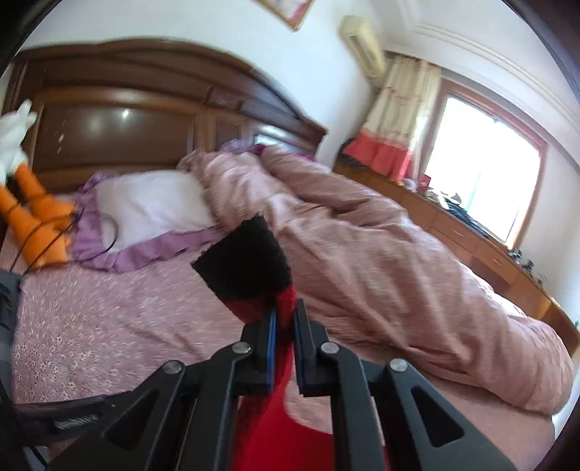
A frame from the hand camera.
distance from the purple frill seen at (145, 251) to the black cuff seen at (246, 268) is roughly 383 mm
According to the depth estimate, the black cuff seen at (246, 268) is 104 mm from the camera.
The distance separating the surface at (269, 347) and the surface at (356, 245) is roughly 390 mm.
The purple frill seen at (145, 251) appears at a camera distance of 390 mm.
